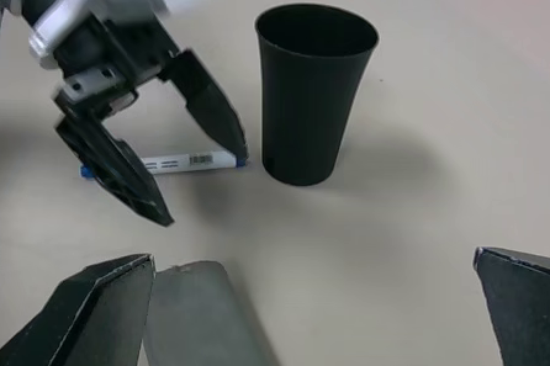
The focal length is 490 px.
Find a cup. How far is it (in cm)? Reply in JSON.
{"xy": [337, 35], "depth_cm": 33.9}
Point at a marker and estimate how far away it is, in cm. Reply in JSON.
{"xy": [211, 160], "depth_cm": 37.5}
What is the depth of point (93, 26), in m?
0.233
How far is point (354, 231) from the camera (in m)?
0.339
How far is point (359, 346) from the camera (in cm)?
27.9
